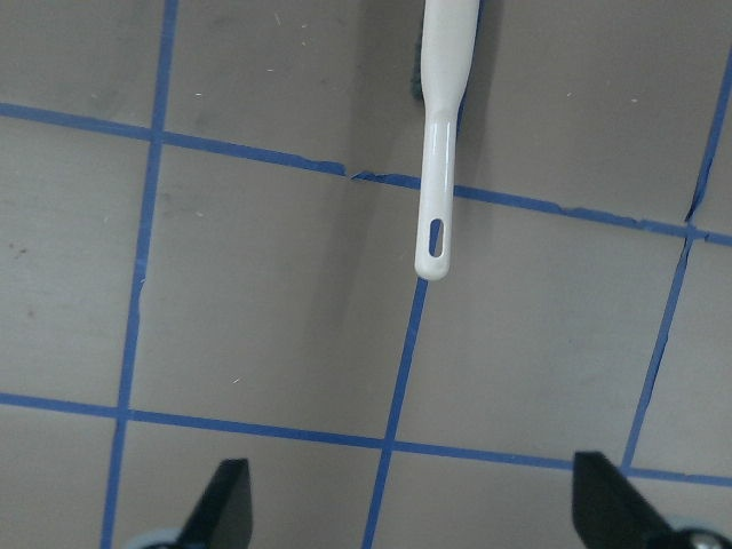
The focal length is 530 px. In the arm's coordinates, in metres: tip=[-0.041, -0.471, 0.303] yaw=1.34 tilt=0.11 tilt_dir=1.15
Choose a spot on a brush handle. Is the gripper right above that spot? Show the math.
Brush handle: at (451, 20)
Where the gripper would land: (345, 299)
Offset right in the picture ≈ 0.076 m
Offset up in the picture ≈ 0.210 m
Picture right, in the arm's axes = (cos(yaw), sin(yaw)) = (cos(1.34), sin(1.34)) = (0.229, 0.973)
Picture up, in the arm's axes = (-sin(yaw), cos(yaw)) = (-0.973, 0.229)
Move = offset right · picture right + offset up · picture up = 0.076 · (0.229, 0.973) + 0.210 · (-0.973, 0.229) = (-0.187, 0.122) m
Goal = tip + move = (-0.041, -0.471) + (-0.187, 0.122) = (-0.228, -0.349) m
Distance to move = √((-0.187)² + 0.122²) = 0.223 m
Lined up (within 0.02 m)? 0.223 ≥ 0.02, so no
